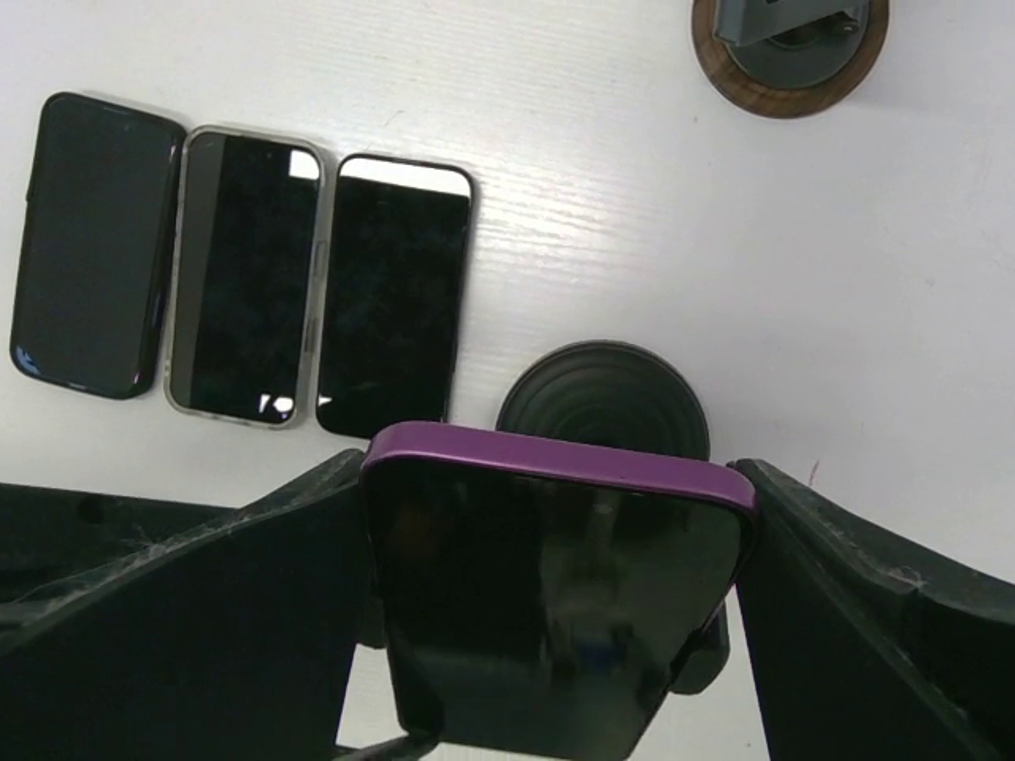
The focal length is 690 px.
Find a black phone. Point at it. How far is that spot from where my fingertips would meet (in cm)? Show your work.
Where the fingertips would meet: pixel (552, 461), depth: about 14.9 cm
Black phone: pixel (249, 173), depth: about 34.5 cm
Forward = object depth - fingertip depth = 34.5 - 14.9 = 19.6 cm
Right of the fingertips: about -15.7 cm
Down from the fingertips: about -12.2 cm
Distance = sqrt(forward^2 + right^2 + down^2) = sqrt(19.6^2 + (-15.7)^2 + (-12.2)^2) = 27.9 cm
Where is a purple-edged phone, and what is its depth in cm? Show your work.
Pixel: (562, 547)
Opposite edges: (378, 573), (706, 621)
Span in pixels = sqrt((706 - 378)^2 + (621 - 573)^2) = 331 px
Actual span: about 6.3 cm
Distance from the camera = focal length * actual span / span in pixels = 690 * 6.3 / 331 = 13.1 cm
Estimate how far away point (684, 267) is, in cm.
35.2
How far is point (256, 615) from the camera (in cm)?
8.4
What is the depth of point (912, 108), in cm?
33.7
